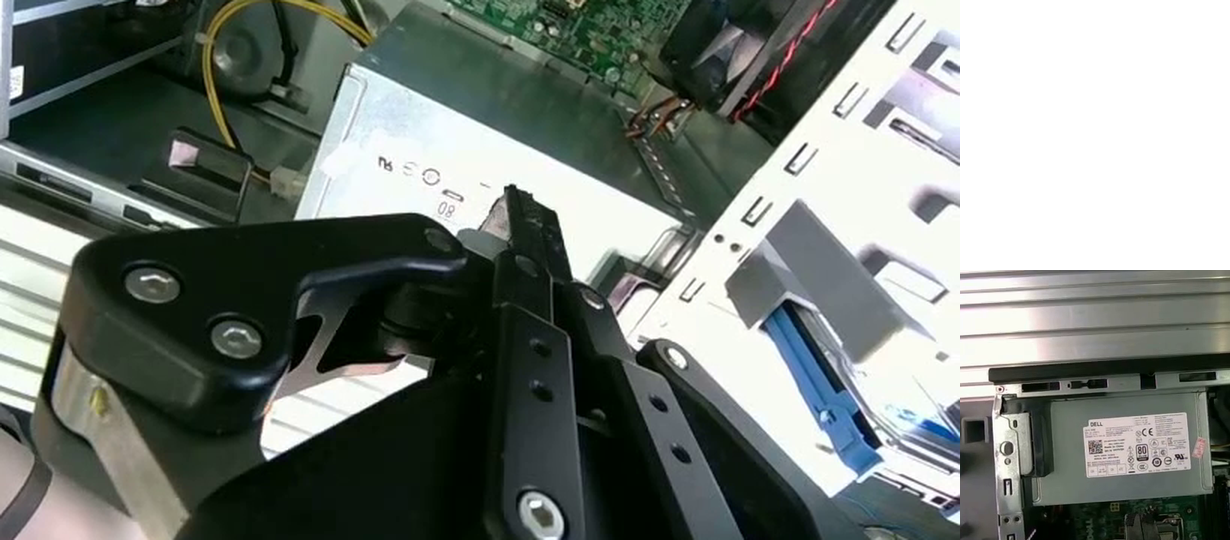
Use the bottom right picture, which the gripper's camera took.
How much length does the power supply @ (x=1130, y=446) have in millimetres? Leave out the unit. 114
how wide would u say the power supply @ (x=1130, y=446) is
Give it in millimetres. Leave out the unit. 75
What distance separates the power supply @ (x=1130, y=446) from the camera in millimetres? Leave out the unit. 223
